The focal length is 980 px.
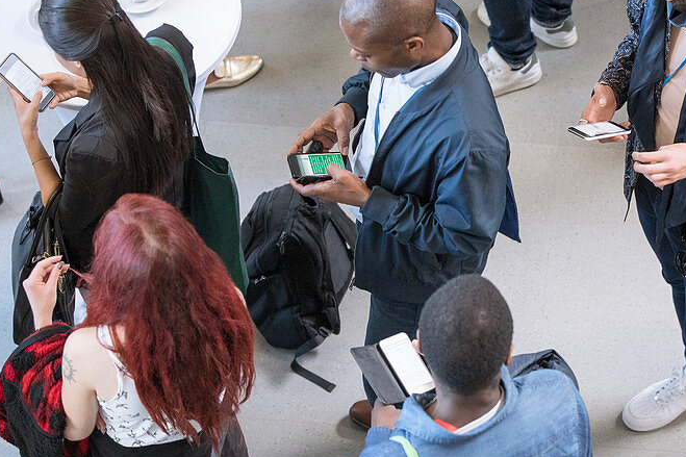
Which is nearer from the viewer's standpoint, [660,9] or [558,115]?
[660,9]

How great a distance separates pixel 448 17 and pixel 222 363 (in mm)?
1080

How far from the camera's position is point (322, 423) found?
3.18 m

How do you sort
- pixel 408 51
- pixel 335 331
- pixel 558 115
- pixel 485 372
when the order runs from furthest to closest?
pixel 558 115
pixel 335 331
pixel 408 51
pixel 485 372

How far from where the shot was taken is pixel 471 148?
223 centimetres

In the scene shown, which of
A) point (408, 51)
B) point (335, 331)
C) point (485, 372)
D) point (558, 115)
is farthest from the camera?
point (558, 115)

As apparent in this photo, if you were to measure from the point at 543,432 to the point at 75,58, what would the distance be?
1.34 meters

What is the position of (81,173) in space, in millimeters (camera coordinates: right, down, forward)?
(-604, -127, 2289)

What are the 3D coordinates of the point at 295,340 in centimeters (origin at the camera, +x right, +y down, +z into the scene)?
(-16, 38, 332)

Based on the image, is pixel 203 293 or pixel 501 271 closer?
pixel 203 293

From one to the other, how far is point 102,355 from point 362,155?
95 centimetres

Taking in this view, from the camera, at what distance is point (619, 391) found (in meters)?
3.14

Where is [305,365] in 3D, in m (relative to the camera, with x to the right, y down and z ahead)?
(-0.13, 0.47, 3.36)

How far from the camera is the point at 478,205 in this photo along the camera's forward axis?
7.39 feet

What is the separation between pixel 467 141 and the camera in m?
2.23

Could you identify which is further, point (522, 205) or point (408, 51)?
point (522, 205)

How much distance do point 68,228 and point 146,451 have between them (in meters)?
0.67

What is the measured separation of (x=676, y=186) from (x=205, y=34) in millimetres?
1480

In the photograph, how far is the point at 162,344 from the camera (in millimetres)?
1799

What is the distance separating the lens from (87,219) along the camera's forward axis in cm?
240

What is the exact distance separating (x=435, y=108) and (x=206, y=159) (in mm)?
651

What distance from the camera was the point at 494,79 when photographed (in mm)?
4168

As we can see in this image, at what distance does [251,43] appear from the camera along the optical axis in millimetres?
4609
